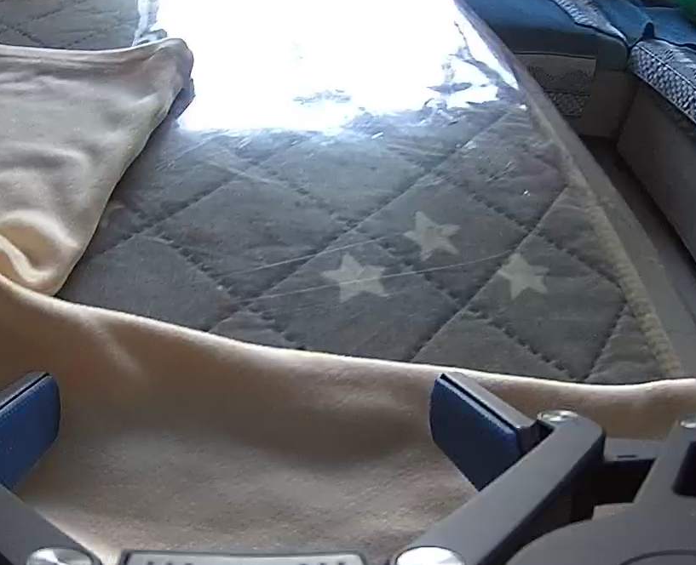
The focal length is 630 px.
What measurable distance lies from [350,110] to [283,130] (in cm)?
4.0

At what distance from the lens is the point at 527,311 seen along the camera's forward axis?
8.47 inches

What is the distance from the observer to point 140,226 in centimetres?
21.9

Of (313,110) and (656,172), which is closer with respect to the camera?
(313,110)

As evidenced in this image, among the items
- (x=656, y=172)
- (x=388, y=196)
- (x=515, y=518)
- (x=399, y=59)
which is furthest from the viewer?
(x=656, y=172)

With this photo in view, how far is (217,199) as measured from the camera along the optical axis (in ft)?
0.773

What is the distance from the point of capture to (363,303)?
0.207 m

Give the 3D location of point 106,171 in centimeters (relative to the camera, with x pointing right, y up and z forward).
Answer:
(-9.1, 4.2, 22.3)

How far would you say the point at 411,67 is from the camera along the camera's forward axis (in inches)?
13.56

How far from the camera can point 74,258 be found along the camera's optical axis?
196 millimetres

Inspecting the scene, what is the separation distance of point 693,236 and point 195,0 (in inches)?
51.97

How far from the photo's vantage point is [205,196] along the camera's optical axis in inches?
9.28

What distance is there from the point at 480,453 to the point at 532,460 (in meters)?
0.027

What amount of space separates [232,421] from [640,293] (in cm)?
16.4

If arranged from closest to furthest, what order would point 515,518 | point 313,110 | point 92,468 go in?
point 515,518 < point 92,468 < point 313,110

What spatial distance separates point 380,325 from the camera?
7.92 inches

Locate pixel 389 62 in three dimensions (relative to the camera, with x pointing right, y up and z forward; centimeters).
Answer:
(2.6, 12.4, 34.4)

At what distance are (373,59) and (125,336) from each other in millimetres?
244

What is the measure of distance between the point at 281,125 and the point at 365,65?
0.086 metres

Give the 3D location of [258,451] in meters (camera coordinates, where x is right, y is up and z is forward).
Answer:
(-0.022, -0.045, 0.161)

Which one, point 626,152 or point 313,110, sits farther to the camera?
point 626,152

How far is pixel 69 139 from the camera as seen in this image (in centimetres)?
24.2

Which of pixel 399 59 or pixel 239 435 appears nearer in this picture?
pixel 239 435
